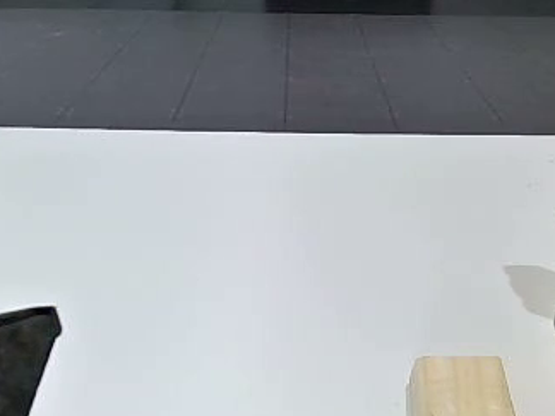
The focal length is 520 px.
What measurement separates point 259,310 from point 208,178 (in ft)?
0.547

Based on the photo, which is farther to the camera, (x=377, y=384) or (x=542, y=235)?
(x=542, y=235)

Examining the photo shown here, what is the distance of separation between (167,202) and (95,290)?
10.3 cm

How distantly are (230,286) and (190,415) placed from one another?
0.307 feet

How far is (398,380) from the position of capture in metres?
0.227

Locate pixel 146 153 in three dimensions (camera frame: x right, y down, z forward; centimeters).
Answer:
(-10.6, -4.2, 46.6)

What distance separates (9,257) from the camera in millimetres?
339

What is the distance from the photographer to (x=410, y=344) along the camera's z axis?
0.248 m

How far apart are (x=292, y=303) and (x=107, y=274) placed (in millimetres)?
112

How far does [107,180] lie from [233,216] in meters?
0.114

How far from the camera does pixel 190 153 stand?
1.525 ft

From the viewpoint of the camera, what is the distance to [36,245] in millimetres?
350

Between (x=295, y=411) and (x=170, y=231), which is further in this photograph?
(x=170, y=231)

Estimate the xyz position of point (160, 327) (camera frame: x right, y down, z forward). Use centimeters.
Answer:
(-6.1, 6.2, 27.1)

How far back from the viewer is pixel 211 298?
0.291m

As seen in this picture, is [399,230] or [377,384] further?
[399,230]

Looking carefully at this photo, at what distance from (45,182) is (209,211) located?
13.4 centimetres

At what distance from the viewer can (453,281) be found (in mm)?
296

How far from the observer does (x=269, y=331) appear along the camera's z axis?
0.866 ft

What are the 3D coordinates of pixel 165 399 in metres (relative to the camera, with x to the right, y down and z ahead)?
(-0.050, 0.085, 0.227)

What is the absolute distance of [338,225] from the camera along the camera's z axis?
35.7 centimetres
